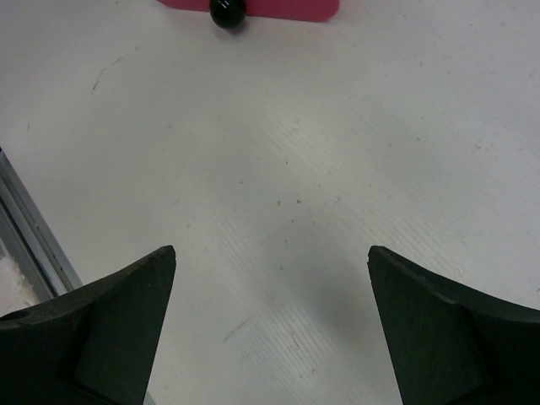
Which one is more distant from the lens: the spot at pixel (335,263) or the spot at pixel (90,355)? The spot at pixel (335,263)
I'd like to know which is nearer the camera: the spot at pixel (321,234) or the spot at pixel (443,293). The spot at pixel (443,293)
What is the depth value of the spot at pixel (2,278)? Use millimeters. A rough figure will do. About 295 mm
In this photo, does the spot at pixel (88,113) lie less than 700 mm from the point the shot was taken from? Yep
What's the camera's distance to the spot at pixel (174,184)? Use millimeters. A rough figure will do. About 282 mm
